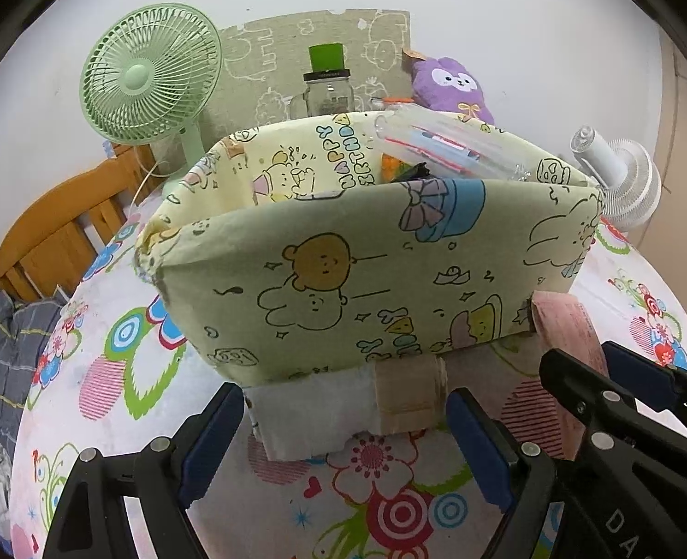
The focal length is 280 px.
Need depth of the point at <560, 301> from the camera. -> 116 mm.
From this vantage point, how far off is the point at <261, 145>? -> It's about 191 mm away.
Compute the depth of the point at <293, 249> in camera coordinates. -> Approximately 77 mm.
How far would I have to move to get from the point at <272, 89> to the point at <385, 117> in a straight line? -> Approximately 423 mm.
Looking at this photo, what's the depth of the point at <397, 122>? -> The point at <397, 122> sits about 161 mm away.
